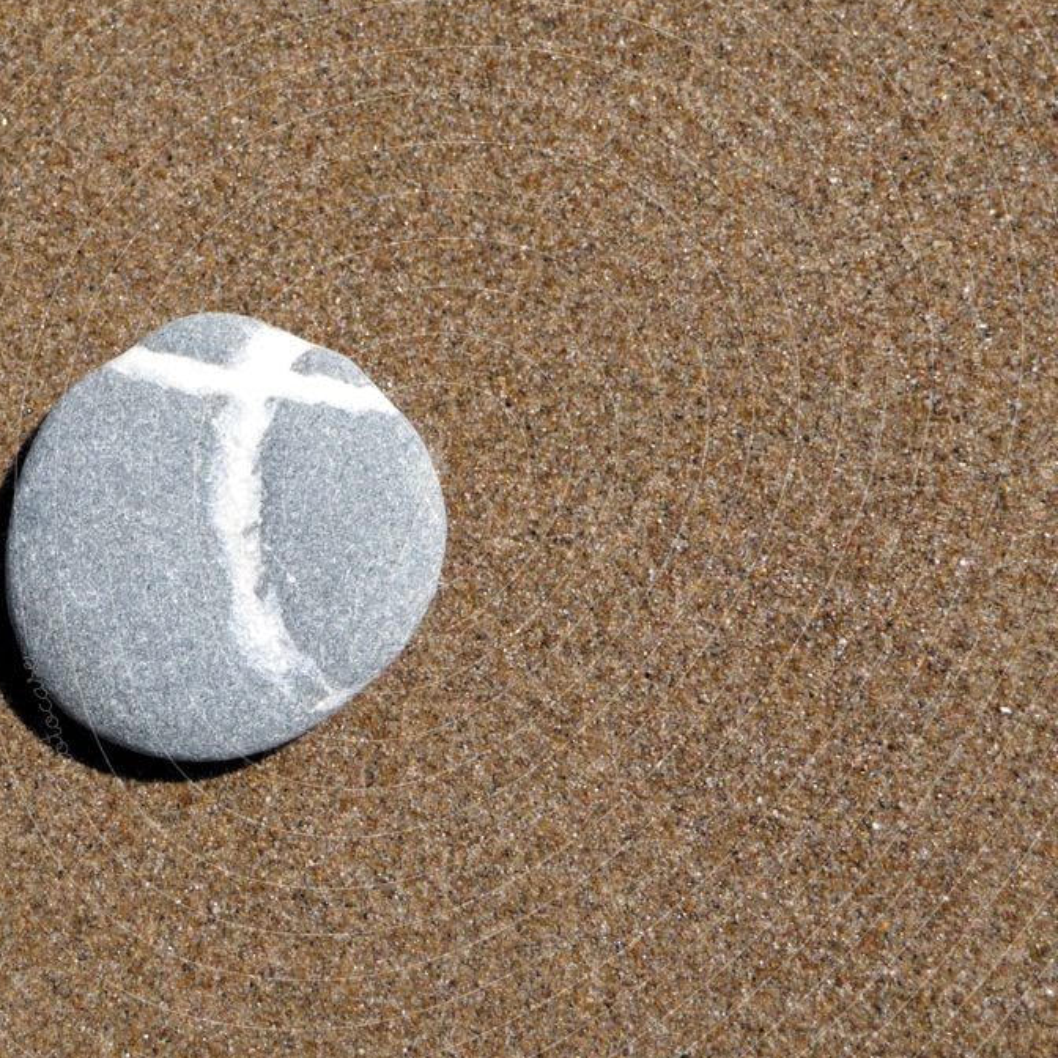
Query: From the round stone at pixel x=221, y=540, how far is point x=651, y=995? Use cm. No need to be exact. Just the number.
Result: 8
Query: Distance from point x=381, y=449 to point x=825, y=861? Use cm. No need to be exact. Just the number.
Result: 8
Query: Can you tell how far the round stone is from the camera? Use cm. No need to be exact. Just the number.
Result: 20
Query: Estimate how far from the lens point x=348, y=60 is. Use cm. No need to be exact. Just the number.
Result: 22
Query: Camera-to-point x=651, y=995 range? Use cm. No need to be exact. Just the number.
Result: 22
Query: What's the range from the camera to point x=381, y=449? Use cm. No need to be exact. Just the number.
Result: 21
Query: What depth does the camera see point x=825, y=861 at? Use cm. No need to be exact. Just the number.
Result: 22
